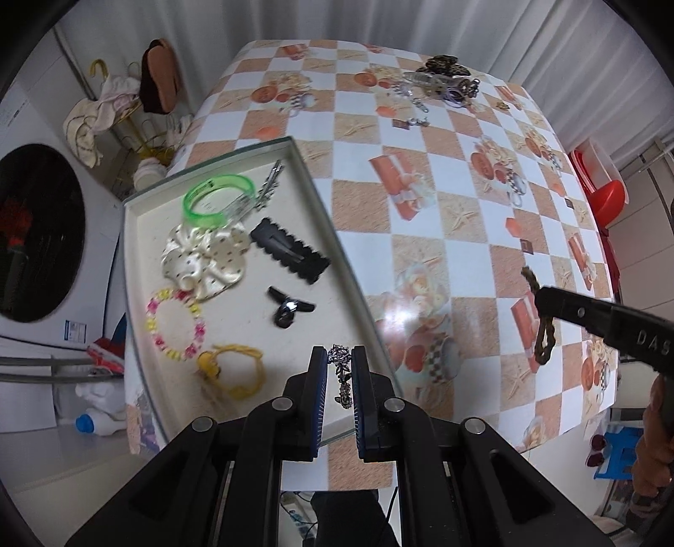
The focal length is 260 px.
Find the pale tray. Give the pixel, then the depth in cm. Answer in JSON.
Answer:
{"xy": [324, 219], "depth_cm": 23.0}

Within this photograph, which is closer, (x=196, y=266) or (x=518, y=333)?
(x=196, y=266)

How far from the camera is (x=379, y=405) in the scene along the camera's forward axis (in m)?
0.08

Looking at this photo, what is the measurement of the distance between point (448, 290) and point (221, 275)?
0.22m

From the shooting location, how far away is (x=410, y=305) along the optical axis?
247 millimetres

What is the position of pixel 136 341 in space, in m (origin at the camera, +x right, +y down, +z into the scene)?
(-0.184, 0.049, 0.178)

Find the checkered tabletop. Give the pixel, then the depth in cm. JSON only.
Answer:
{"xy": [443, 201], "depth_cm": 28.4}

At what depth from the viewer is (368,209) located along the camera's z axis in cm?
27.0

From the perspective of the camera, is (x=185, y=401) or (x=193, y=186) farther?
(x=193, y=186)

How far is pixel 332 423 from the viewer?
0.684ft

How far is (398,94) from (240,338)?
0.43m

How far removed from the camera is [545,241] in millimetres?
291

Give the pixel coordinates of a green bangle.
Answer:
(218, 201)

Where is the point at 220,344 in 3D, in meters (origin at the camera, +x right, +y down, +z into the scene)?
(-0.107, 0.052, 0.213)

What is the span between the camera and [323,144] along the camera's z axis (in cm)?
28.8

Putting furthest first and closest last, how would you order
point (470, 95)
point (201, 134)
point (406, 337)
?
point (470, 95) → point (201, 134) → point (406, 337)

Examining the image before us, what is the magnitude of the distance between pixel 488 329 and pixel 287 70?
506mm

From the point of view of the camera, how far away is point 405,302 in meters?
0.25

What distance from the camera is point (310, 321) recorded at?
0.23m

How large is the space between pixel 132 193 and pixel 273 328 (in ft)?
3.74
